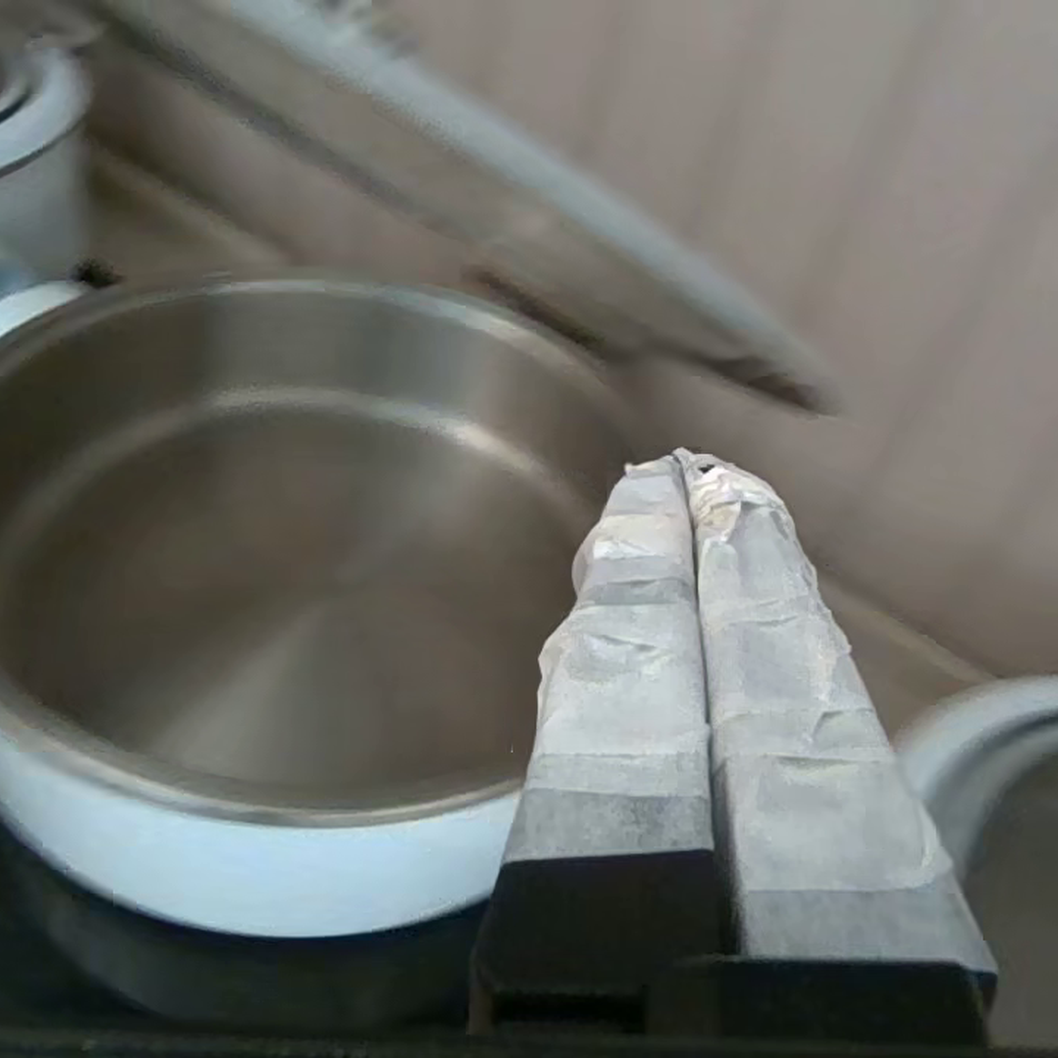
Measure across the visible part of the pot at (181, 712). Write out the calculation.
True size ≈ 34.3 cm
Edge pixels: (94, 979), (324, 278)
Size in the image = √((324 - 94)² + (979 - 278)²) = 738 px
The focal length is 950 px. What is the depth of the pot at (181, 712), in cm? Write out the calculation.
Distance = focal length · true size / size in the image = 950 · 34.3 / 738 = 44.2 cm
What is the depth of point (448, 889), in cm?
36.3
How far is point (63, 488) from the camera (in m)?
0.442
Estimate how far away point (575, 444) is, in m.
0.522
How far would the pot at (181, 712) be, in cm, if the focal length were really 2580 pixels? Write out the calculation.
Distance = focal length · true size / size in the image = 2580 · 34.3 / 738 = 119.9 cm
